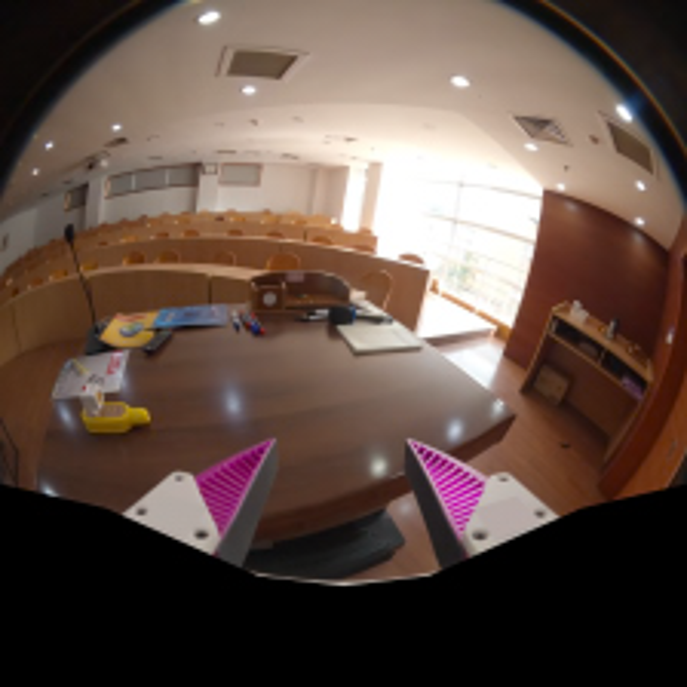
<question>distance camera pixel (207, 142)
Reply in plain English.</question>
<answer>Estimated at 3.09m.</answer>
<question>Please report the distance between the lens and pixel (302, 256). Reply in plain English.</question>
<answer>I'd estimate 3.10m.</answer>
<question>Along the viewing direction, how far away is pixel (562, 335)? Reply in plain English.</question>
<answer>2.26m or so.</answer>
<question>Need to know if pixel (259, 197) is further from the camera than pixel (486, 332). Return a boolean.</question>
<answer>true</answer>
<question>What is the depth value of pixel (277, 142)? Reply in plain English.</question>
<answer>It's 3.59m away.</answer>
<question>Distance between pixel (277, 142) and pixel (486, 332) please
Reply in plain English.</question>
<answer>approx 4.87m</answer>
